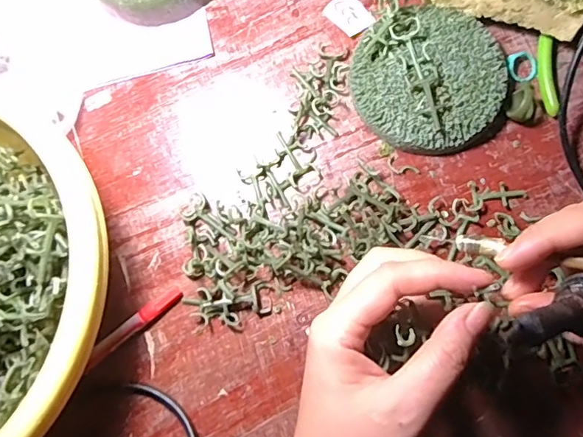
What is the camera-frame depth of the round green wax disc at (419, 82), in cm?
33.6
